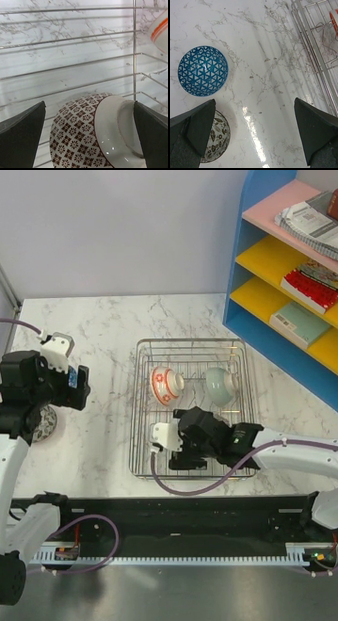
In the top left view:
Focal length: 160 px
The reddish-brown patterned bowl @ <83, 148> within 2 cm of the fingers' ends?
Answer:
No.
